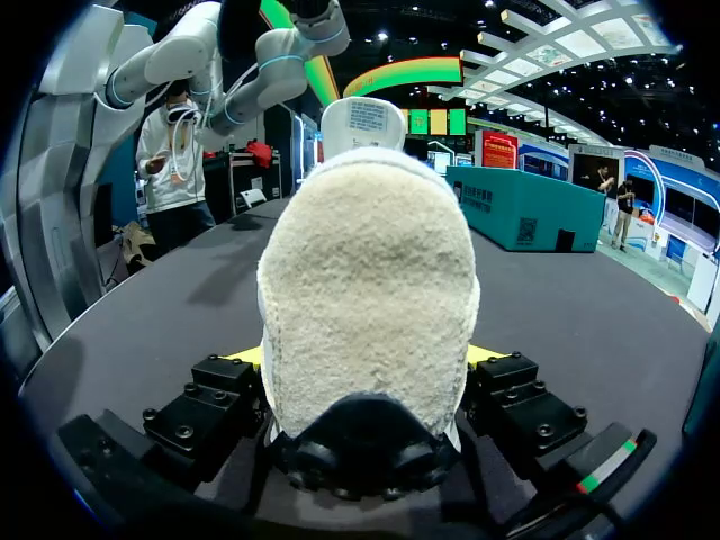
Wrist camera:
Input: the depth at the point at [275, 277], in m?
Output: About 0.061 m from the camera.
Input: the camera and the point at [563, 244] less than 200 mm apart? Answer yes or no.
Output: No.
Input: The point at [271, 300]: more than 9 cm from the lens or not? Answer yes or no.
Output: No.
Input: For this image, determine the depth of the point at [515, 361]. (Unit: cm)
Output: It's roughly 7.0 cm from the lens.
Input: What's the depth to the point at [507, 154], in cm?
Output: Somewhere near 586.9 cm.
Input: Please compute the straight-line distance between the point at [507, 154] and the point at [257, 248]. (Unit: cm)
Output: approx 781.8 cm
